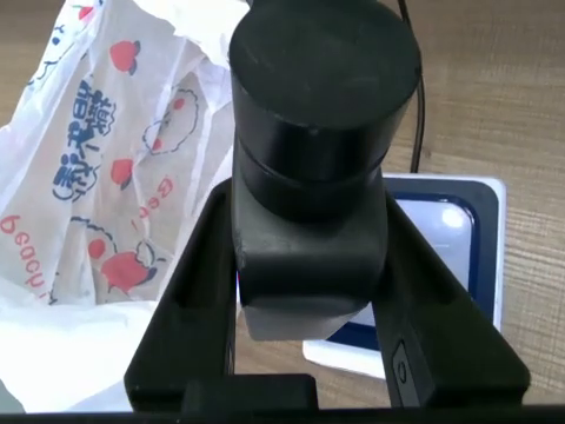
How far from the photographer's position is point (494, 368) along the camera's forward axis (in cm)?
6.9

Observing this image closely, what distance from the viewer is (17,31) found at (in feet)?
1.71

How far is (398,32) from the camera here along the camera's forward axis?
0.06 meters

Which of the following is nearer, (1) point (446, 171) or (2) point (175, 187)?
(1) point (446, 171)

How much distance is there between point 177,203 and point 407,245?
26.6 cm

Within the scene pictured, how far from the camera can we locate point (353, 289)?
8.6cm

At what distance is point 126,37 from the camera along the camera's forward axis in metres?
0.33

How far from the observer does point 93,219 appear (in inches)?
13.17

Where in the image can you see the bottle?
[317, 128]

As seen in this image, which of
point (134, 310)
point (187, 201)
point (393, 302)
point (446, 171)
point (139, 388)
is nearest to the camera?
point (139, 388)

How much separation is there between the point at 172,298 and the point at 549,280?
233 millimetres

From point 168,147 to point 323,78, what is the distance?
0.32 meters

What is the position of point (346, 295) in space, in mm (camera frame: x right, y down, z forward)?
(14, 19, 87)

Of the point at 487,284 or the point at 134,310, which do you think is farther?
the point at 134,310

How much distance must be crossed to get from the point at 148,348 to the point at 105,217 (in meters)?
0.30

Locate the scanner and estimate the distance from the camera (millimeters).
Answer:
(456, 225), 190 millimeters

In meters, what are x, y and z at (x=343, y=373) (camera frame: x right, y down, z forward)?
(0.037, 0.101, 0.242)

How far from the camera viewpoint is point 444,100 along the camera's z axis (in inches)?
11.39

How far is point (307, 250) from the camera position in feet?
0.26
